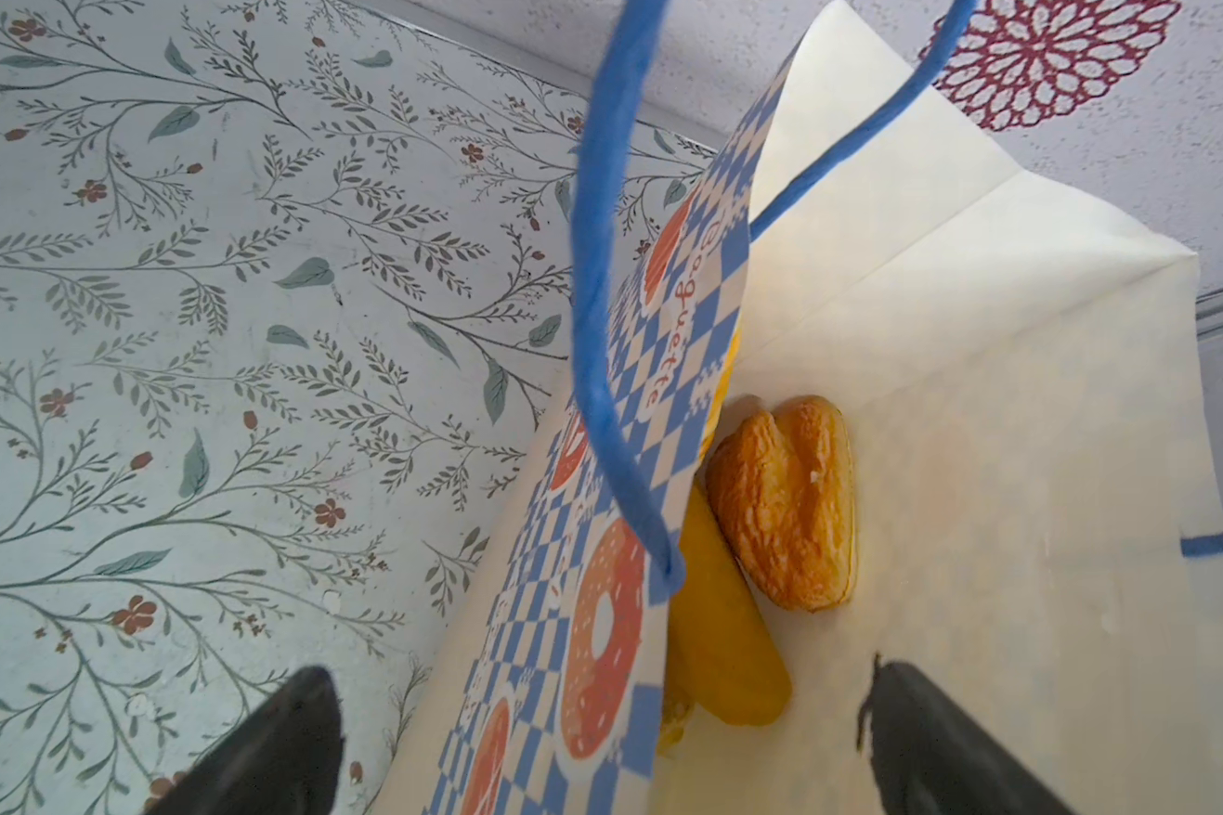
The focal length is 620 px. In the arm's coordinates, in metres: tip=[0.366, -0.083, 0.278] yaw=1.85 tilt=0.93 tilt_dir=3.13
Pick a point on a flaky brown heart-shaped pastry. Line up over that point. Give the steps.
Flaky brown heart-shaped pastry: at (787, 501)
Where the gripper would land: (421, 660)
Offset right in the image ≈ 0.162 m
Offset up in the image ≈ 0.067 m
Image right, in the arm's axes = (cos(yaw), sin(yaw)) = (cos(1.85), sin(1.85)) = (-0.276, 0.961)
Image up, in the arm's axes = (-sin(yaw), cos(yaw)) = (-0.961, -0.276)
Move = offset right × image right + offset up × image up = 0.162 × (-0.276, 0.961) + 0.067 × (-0.961, -0.276) = (-0.109, 0.137) m
Goal = tip + move = (0.366, -0.083) + (-0.109, 0.137) = (0.257, 0.054) m
Length of the move = √((-0.109)² + 0.137²) = 0.175 m
Lined up to begin with (within 0.02 m)? 0.175 ≥ 0.02, so no
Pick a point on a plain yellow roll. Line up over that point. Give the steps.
Plain yellow roll: at (724, 640)
Where the gripper would land: (421, 660)
Offset right in the image ≈ 0.133 m
Offset up in the image ≈ 0.007 m
Image right, in the arm's axes = (cos(yaw), sin(yaw)) = (cos(1.85), sin(1.85)) = (-0.276, 0.961)
Image up, in the arm's axes = (-sin(yaw), cos(yaw)) = (-0.961, -0.276)
Move = offset right × image right + offset up × image up = 0.133 × (-0.276, 0.961) + 0.007 × (-0.961, -0.276) = (-0.043, 0.126) m
Goal = tip + move = (0.366, -0.083) + (-0.043, 0.126) = (0.323, 0.043) m
Length of the move = √((-0.043)² + 0.126²) = 0.133 m
Lined up to begin with (within 0.02 m)? 0.133 ≥ 0.02, so no
